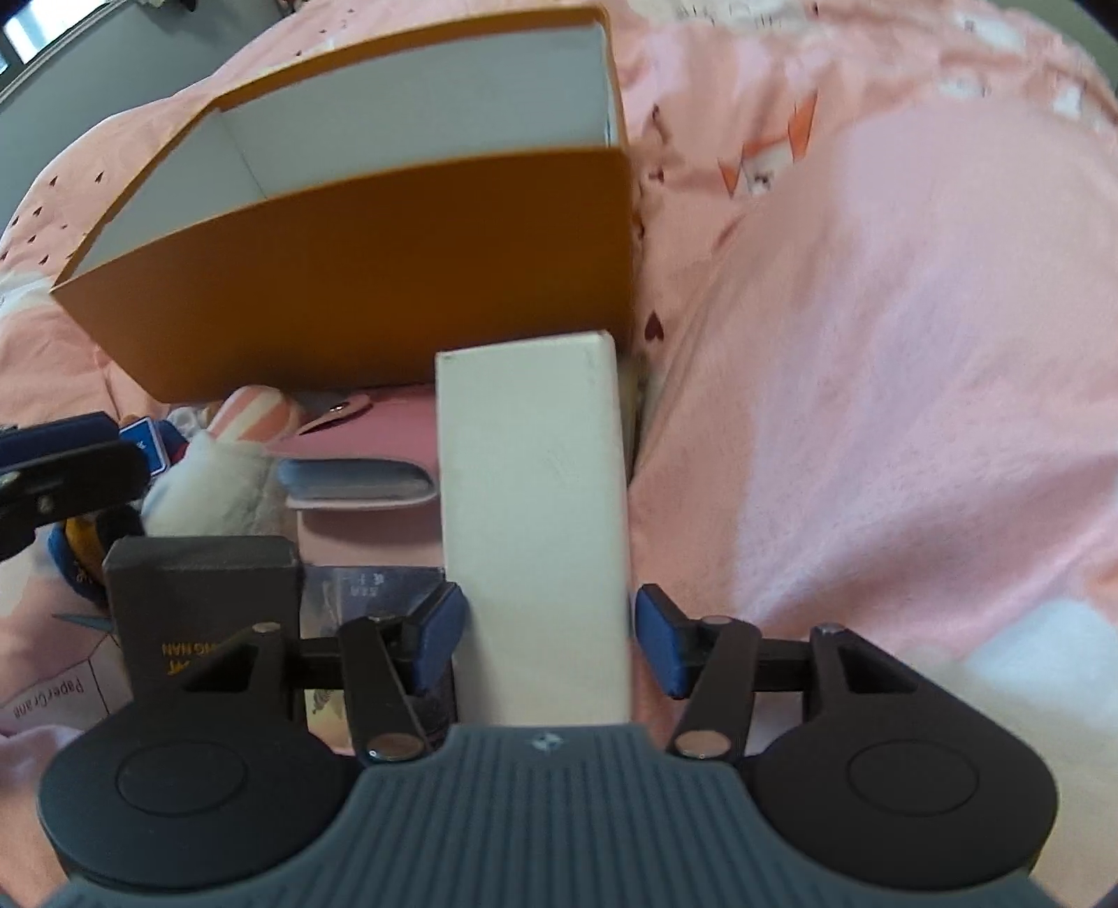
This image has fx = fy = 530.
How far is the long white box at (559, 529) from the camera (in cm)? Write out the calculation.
Real size ≈ 4.7 cm
Endpoints: (442, 537), (626, 526)
Size in the image = sqrt((626 - 442)^2 + (537 - 526)^2) = 184 px
Depth = focal length * real size / size in the image = 530 * 4.7 / 184 = 13.5 cm
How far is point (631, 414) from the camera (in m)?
0.210
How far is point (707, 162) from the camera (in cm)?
25.6
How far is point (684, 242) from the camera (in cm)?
24.2
